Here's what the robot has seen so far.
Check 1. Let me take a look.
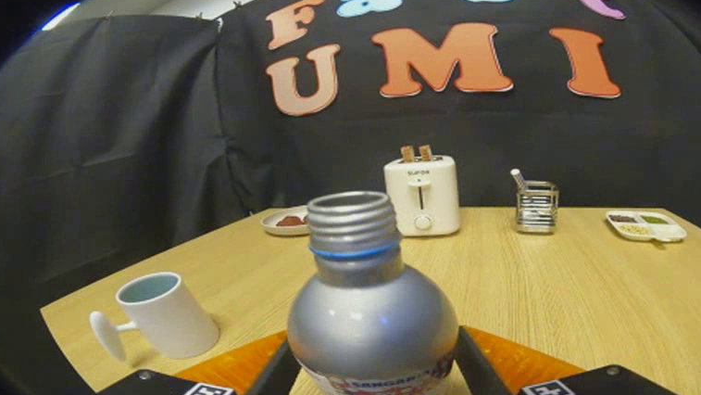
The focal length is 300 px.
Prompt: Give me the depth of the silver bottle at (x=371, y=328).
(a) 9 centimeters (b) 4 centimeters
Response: a

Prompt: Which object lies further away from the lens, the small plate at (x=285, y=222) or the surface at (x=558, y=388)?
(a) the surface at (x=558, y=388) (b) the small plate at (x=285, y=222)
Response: b

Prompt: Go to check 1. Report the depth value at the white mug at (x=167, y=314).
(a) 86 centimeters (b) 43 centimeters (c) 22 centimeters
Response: c

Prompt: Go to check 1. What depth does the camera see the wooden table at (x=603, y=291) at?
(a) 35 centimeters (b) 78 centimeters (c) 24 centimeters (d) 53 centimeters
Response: c

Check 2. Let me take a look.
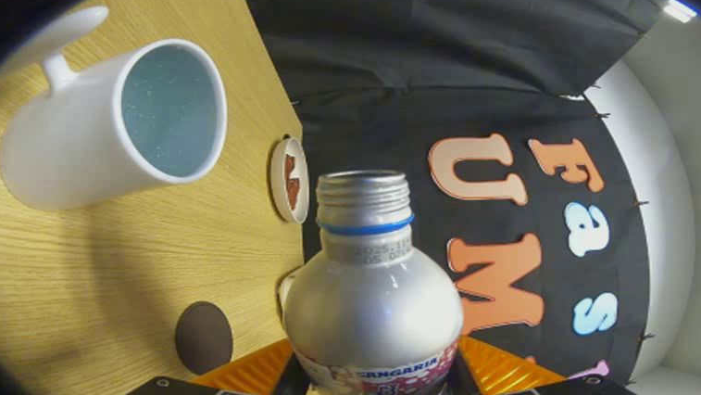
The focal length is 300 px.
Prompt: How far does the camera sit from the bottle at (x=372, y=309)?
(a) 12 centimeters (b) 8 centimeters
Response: b

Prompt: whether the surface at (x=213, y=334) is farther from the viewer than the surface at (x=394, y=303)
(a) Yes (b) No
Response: a

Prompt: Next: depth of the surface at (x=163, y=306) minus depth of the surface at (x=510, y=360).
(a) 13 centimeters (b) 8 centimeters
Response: b

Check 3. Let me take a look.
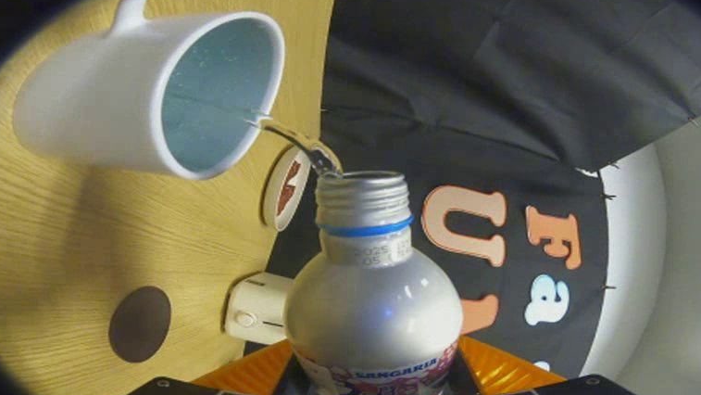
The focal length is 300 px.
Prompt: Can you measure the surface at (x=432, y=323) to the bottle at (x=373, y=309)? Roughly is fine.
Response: 2 centimeters

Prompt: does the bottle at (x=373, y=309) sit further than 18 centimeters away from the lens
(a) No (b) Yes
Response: a

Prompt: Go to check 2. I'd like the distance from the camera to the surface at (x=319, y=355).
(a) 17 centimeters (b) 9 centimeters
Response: b

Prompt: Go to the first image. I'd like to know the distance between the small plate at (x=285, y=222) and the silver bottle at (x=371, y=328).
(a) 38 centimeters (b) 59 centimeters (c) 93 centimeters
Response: b

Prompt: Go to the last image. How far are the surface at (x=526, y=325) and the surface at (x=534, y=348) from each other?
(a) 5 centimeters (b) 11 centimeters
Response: b

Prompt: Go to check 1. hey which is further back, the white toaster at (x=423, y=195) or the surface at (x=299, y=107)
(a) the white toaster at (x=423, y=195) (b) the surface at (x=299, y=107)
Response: b

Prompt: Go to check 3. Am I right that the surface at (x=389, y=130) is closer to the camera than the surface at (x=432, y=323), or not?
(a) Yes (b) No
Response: b

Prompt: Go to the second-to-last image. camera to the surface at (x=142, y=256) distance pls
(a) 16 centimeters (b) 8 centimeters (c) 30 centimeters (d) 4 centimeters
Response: a

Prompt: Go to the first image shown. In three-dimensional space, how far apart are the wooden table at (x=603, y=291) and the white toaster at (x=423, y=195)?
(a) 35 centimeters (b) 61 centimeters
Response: a

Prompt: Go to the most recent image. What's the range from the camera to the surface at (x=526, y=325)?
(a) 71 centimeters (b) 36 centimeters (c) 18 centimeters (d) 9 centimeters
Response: a

